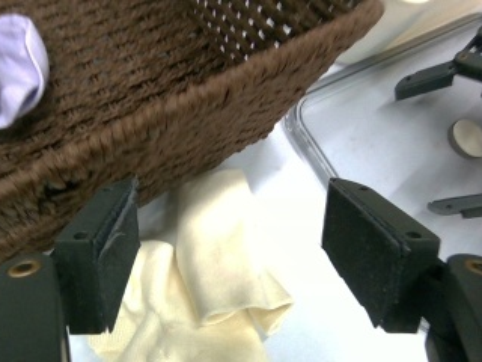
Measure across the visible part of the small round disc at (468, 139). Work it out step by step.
Physical span ~ 3.5 cm
Endpoints: (456, 123), (481, 157)
Apparent span = sqrt((481 - 456)**2 + (157 - 123)**2) = 42 px
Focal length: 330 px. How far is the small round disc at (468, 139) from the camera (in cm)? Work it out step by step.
Depth = focal length * physical span / apparent span = 330 * 3.5 / 42 = 27.5 cm
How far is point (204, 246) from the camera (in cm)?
18.5
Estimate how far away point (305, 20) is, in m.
0.162
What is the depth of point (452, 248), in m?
0.247
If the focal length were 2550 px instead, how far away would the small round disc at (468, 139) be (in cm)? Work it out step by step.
Depth = focal length * physical span / apparent span = 2550 * 3.5 / 42 = 212.5 cm
